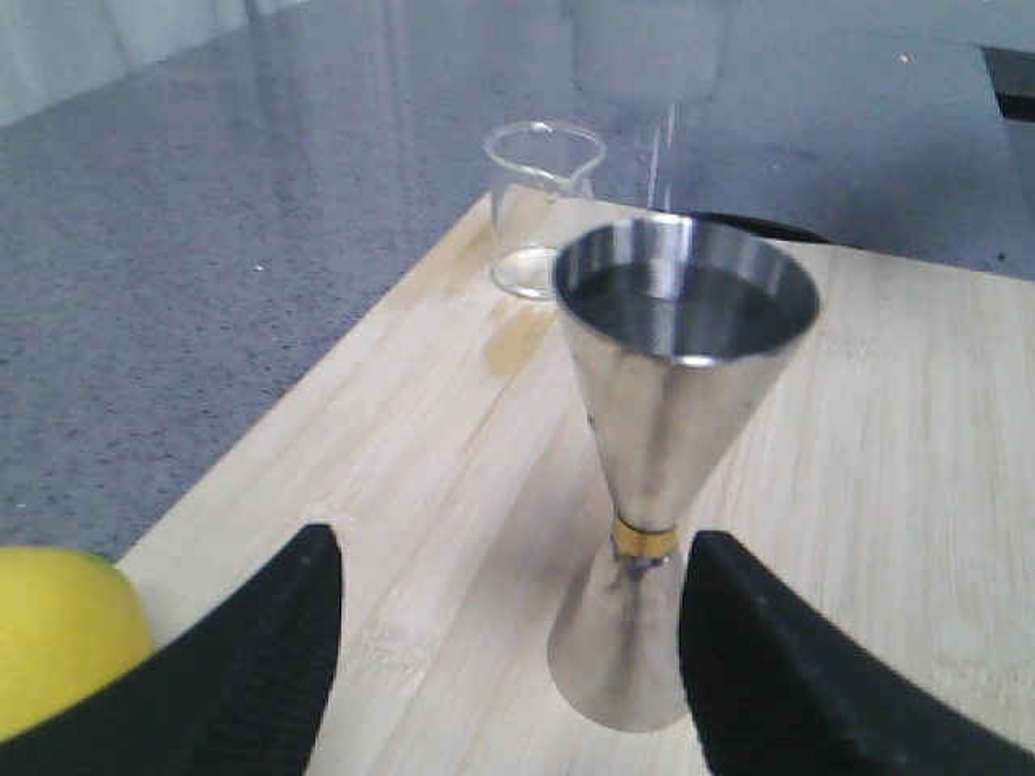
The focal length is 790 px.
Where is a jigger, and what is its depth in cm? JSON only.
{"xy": [688, 314], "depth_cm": 15.9}
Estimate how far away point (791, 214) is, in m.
0.461
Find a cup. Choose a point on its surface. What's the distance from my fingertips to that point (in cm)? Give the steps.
Where the fingertips would meet: at (515, 582), depth ≈ 11.6 cm
Cup: at (526, 170), depth ≈ 31.2 cm
Ahead = object depth − fingertip depth = 31.2 − 11.6 = 19.6 cm
Right of the fingertips ≈ 0.3 cm
Down from the fingertips ≈ -10.5 cm
Distance = √(ahead² + right² + down²) = √(19.6² + 0.3² + (-10.5)²) = 22.2 cm
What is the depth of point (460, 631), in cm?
21.8
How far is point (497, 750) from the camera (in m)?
0.192
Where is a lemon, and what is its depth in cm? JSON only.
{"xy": [73, 626], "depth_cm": 16.1}
